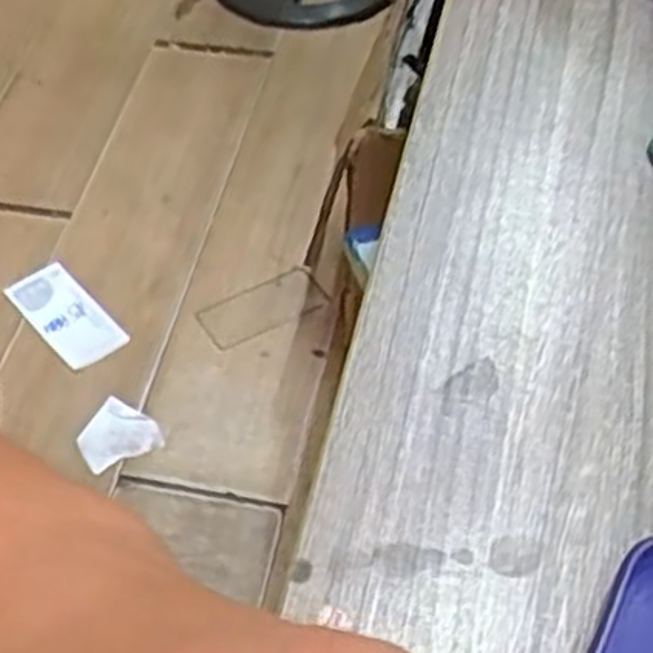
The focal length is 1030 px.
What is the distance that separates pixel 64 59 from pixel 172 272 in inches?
17.40

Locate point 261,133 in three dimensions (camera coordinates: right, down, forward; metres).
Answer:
(-0.087, -0.248, 1.381)

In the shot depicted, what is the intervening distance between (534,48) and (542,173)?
55 millimetres

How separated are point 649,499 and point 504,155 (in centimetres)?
11.2

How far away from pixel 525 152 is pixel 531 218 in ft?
0.086

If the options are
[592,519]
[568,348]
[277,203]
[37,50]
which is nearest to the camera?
[592,519]

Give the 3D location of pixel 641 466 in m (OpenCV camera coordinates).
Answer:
(0.070, 0.032, 0.235)

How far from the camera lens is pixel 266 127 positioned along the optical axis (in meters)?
1.390

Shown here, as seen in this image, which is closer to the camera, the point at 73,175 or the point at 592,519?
the point at 592,519

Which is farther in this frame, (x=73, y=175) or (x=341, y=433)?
(x=73, y=175)

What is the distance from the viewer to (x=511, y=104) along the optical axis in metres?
0.314

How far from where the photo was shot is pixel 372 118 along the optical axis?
3.192ft

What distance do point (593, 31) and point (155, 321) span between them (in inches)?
37.11

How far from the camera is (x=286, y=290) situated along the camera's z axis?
1.264 m

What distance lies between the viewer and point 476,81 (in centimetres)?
32.1

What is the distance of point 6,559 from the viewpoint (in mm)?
175

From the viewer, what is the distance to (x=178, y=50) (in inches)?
61.17

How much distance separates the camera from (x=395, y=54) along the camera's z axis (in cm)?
107.0

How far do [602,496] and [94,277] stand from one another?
3.591 ft

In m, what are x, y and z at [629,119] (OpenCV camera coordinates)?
(0.084, -0.057, 0.308)

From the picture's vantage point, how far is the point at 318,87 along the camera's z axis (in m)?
1.409

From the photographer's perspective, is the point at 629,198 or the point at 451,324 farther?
the point at 629,198

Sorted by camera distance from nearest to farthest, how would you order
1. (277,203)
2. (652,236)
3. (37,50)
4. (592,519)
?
(592,519) → (652,236) → (277,203) → (37,50)
